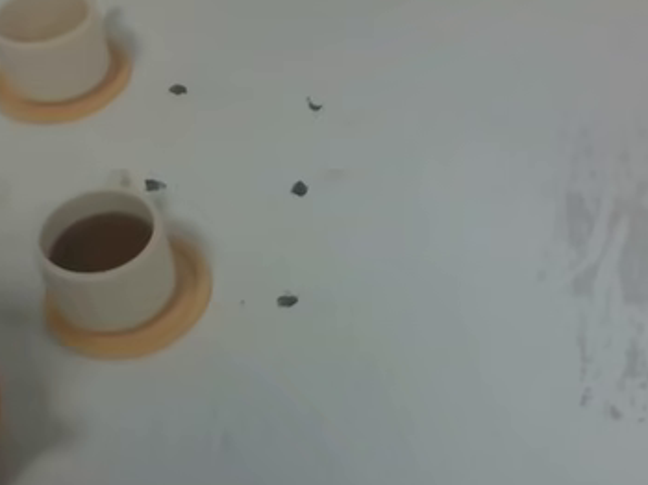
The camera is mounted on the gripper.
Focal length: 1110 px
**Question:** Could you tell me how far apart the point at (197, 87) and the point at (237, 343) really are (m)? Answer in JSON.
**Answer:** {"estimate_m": 0.178}

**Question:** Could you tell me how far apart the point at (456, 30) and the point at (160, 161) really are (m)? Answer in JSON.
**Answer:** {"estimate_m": 0.175}

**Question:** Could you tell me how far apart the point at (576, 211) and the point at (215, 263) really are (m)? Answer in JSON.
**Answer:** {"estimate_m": 0.161}

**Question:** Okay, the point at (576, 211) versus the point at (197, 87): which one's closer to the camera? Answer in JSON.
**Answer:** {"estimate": "point at (576, 211)"}

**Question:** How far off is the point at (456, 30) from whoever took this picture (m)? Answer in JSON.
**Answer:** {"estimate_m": 0.606}

